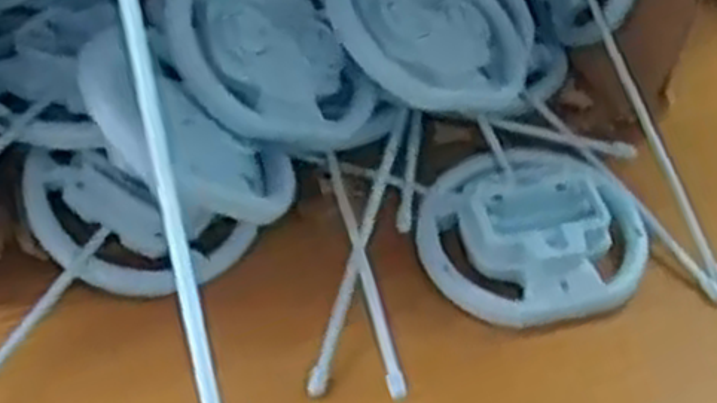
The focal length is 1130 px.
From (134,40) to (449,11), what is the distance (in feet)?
0.841

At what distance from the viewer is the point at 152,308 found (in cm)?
50.1

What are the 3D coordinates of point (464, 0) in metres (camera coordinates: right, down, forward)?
(0.052, -0.098, 0.550)

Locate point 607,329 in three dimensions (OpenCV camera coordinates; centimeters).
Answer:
(11.5, 5.9, 52.0)

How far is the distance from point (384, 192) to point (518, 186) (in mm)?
62

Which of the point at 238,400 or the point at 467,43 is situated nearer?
the point at 238,400

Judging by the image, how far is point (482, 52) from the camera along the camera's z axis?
538 mm

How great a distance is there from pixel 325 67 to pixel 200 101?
0.223ft

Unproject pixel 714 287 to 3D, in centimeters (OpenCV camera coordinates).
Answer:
(16.2, 3.9, 50.8)

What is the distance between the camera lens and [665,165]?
54.0 centimetres

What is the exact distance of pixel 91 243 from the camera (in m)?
0.509

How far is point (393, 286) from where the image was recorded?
1.637 ft

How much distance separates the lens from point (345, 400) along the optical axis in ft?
1.552

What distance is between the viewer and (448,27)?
526 mm

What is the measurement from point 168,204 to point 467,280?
0.232 m

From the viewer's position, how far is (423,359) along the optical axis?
49.6 centimetres

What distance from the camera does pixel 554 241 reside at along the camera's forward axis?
497mm

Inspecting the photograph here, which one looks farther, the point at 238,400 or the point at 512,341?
the point at 512,341

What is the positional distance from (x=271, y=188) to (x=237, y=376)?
81mm

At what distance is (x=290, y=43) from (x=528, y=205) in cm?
13.1
